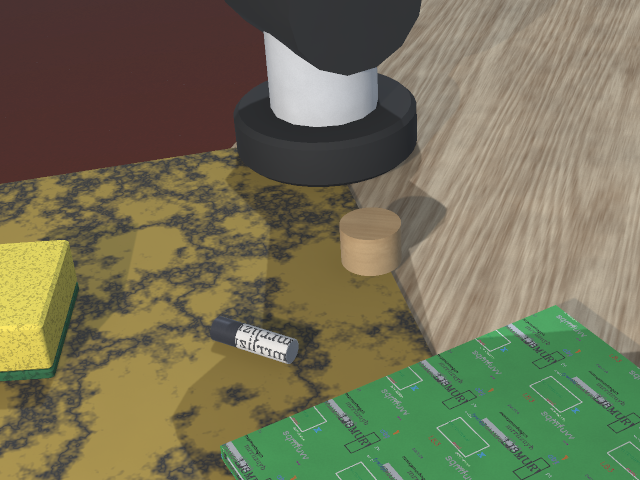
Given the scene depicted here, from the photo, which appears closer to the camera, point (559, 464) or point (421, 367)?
point (559, 464)

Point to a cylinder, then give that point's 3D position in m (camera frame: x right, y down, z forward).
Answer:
(370, 241), at (0.030, 0.001, 0.630)

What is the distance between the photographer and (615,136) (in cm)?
78.2

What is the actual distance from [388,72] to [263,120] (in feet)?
0.619

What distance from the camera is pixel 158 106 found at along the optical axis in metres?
3.095

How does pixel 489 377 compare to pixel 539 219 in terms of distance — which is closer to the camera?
pixel 489 377

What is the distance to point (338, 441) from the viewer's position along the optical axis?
1.672 feet

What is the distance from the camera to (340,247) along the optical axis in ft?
2.206

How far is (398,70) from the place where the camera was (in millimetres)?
906

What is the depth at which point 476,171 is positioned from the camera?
75.0cm

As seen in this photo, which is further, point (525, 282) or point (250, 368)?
point (525, 282)

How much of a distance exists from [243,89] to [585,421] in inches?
107.42

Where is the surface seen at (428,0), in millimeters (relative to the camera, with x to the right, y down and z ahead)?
(108, -238, 1046)

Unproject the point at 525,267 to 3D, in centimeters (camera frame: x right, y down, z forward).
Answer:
(12.6, 1.7, 64.6)

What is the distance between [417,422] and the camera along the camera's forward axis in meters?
0.518

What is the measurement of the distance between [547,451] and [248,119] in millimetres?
359

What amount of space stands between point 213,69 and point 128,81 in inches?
10.49

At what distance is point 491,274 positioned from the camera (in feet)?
2.105
